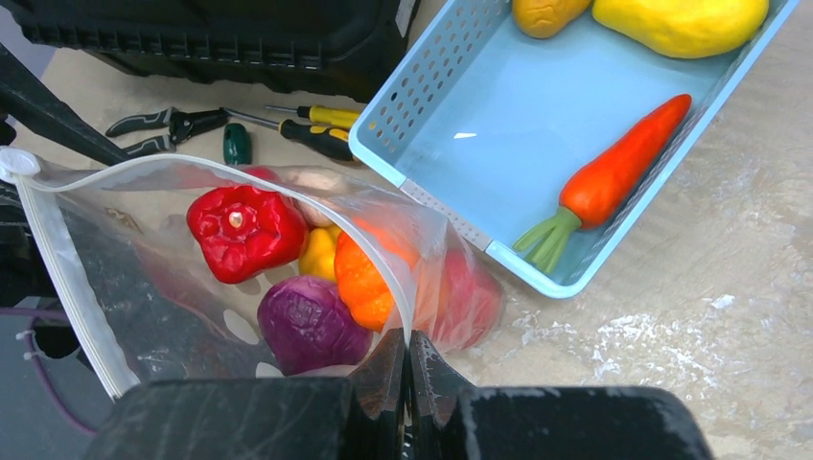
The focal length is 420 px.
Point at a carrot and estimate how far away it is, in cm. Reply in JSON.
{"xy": [596, 191], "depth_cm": 31.5}
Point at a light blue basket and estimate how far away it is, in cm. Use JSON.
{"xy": [500, 105], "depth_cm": 38.7}
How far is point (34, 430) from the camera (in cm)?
46.0
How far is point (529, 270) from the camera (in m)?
0.28
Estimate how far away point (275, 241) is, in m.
0.26
